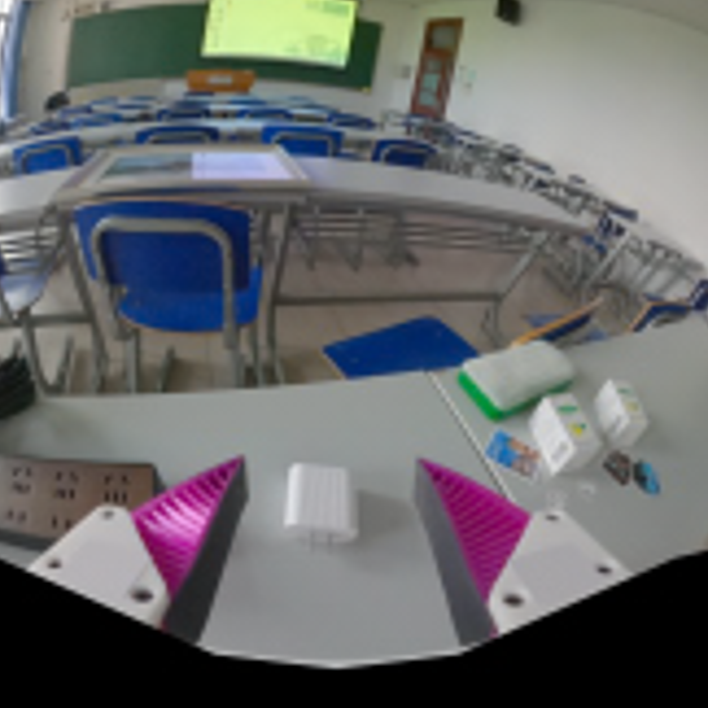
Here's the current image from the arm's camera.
- camera proximity the spot at x=98, y=115 vs the spot at x=19, y=338: the spot at x=19, y=338
- measured depth of the spot at x=76, y=561: 0.06 m
- the spot at x=190, y=522 depth (from camera): 0.10 m
